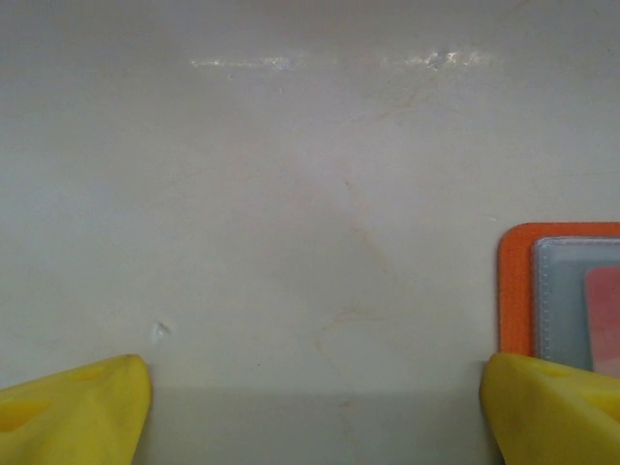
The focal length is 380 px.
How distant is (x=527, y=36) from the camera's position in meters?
0.10

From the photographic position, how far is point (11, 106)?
101 millimetres

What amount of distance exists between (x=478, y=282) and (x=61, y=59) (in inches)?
4.89

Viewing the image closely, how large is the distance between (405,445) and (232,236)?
6.7 centimetres

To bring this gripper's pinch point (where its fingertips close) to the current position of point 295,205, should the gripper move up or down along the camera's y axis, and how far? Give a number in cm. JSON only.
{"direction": "up", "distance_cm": 4.1}

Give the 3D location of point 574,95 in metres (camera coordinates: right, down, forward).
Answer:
(0.068, -0.035, 0.097)

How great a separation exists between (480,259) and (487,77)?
4.7 centimetres

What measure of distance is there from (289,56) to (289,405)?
3.52 inches

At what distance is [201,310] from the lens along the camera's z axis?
0.317 ft

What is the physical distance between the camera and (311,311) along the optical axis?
9.6 cm

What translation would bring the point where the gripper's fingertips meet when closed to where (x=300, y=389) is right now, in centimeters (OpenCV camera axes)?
(-0.4, 0.5, 0.1)

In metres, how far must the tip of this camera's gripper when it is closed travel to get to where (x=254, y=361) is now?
0.02

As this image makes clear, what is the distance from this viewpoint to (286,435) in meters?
0.09

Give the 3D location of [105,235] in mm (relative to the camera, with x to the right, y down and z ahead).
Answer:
(-53, 1, 99)

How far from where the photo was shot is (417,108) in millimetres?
98

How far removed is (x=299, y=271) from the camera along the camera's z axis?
0.10 m

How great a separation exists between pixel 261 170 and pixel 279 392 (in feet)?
0.18

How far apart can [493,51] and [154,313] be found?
11.1 cm

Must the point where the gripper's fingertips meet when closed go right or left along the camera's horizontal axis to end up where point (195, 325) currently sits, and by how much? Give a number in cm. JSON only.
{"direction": "left", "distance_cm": 3.1}

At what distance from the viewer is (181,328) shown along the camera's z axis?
0.10m

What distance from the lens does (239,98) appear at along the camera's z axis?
99 millimetres

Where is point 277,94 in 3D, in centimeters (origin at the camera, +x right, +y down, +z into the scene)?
(-0.9, -3.6, 9.9)
